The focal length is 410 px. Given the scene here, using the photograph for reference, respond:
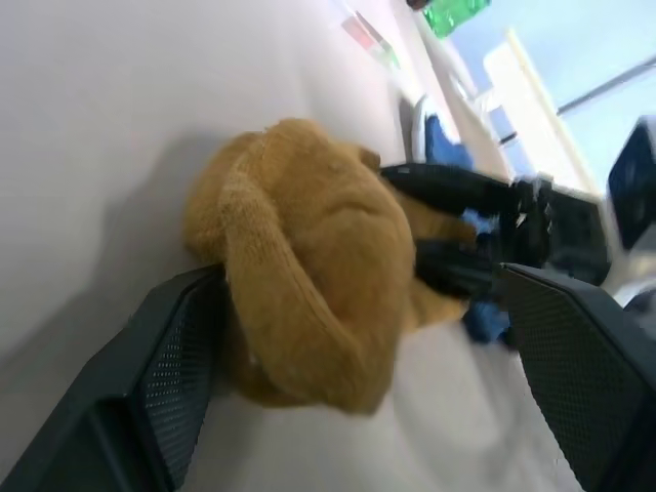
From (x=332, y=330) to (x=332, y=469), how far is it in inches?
2.45

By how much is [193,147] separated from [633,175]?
7.06 inches

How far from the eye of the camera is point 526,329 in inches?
3.48

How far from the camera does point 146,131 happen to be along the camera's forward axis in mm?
106

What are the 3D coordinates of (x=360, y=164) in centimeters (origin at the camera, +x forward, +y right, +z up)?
(10.8, 0.8, 2.2)

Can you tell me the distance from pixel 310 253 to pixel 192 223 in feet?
0.100

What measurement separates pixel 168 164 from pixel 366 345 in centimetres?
7.4

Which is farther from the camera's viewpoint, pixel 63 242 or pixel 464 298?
pixel 464 298

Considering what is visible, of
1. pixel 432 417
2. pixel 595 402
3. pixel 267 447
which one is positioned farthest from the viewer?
pixel 432 417

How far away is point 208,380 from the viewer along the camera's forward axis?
3.18 inches

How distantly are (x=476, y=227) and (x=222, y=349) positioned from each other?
164mm

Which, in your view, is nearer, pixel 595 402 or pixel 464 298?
pixel 595 402

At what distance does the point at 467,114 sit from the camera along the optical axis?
585mm

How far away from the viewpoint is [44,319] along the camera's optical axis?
0.233 ft

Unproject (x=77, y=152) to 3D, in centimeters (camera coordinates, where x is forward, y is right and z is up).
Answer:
(8.9, -5.7, 2.1)

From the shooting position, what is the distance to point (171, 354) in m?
0.066

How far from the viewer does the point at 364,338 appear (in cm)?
7.1

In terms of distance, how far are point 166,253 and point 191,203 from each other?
1.5cm

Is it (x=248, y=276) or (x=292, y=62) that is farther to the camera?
(x=292, y=62)

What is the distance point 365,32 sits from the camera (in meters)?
0.323

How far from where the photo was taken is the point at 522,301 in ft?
0.297

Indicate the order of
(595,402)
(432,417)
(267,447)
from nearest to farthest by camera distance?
(595,402), (267,447), (432,417)

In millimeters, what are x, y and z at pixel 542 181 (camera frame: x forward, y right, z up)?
(198, 105, 32)
